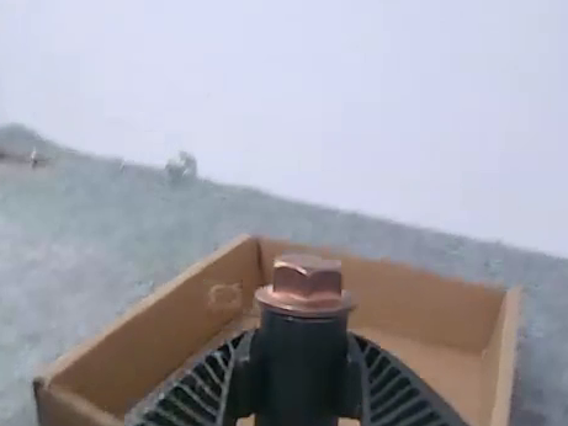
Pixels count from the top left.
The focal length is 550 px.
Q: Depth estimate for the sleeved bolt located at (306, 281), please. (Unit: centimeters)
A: 10.7
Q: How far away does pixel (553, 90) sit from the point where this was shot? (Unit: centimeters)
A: 36.7
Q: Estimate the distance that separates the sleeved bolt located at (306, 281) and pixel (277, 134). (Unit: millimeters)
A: 388
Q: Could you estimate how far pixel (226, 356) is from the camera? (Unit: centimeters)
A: 11.1
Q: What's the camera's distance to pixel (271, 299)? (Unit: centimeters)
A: 11.0
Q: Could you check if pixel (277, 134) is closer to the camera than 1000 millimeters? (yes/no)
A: Yes.
